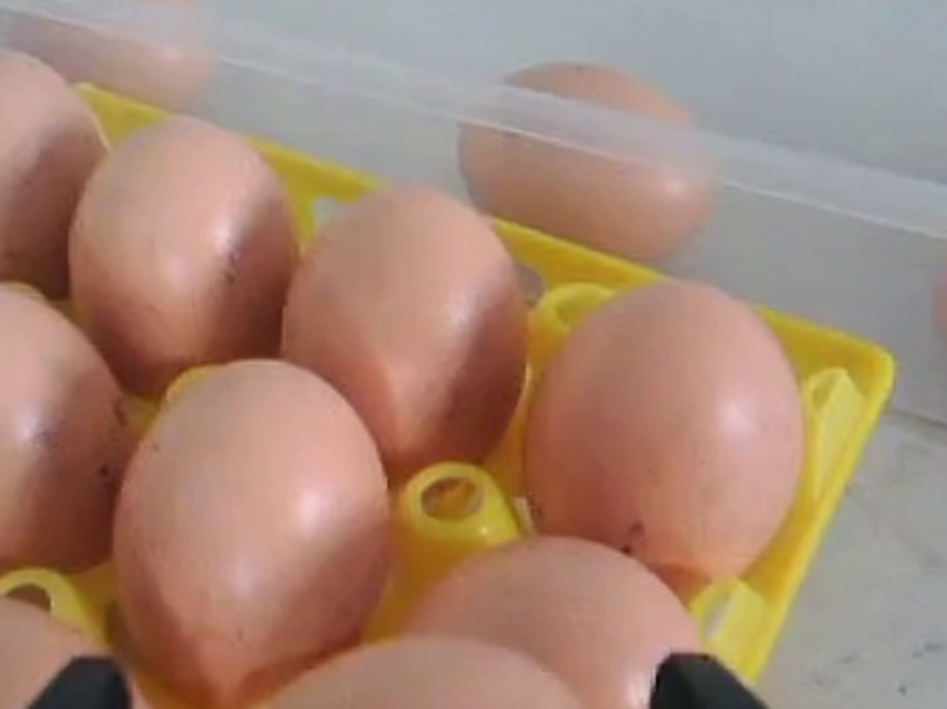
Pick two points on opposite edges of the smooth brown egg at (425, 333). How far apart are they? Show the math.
Real size ~ 4.4 cm
Edges: (328, 226), (507, 423)
Size in the image = sqrt((507 - 328)**2 + (423 - 226)**2) = 266 px
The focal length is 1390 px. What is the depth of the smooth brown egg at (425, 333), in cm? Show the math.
Distance = focal length * real size / size in the image = 1390 * 4.4 / 266 = 23.0 cm
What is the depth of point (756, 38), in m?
0.384
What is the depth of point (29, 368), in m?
0.218
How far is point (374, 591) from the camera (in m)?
0.203
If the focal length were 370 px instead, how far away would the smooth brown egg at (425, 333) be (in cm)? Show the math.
Distance = focal length * real size / size in the image = 370 * 4.4 / 266 = 6.1 cm
